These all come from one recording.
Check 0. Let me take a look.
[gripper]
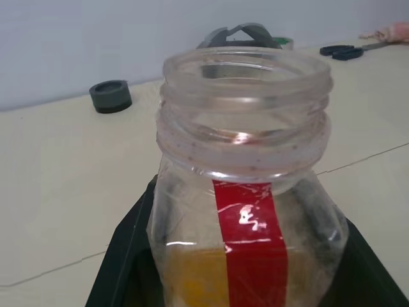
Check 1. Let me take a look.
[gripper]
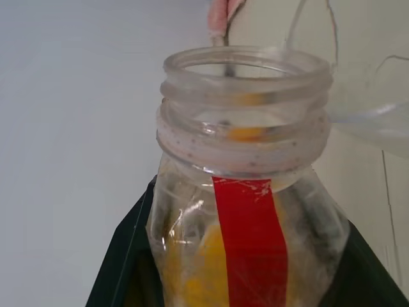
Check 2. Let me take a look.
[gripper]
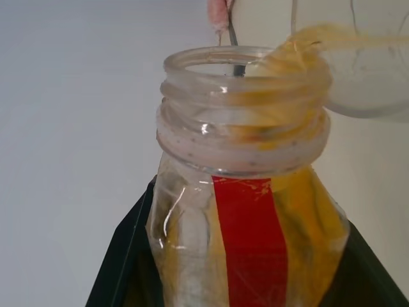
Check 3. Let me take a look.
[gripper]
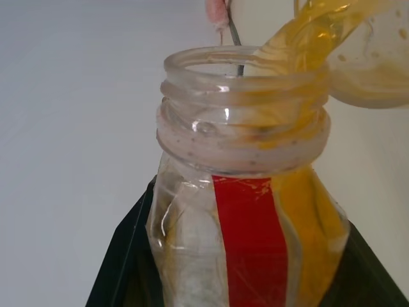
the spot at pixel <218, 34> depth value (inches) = 23.3
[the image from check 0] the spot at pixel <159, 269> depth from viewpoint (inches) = 2.5
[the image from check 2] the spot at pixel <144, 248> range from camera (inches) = 2.5
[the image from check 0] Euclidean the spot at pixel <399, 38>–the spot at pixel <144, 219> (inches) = 28.3
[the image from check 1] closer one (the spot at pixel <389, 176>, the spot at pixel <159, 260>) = spot at pixel <159, 260>
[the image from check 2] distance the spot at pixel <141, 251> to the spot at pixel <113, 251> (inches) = 0.3
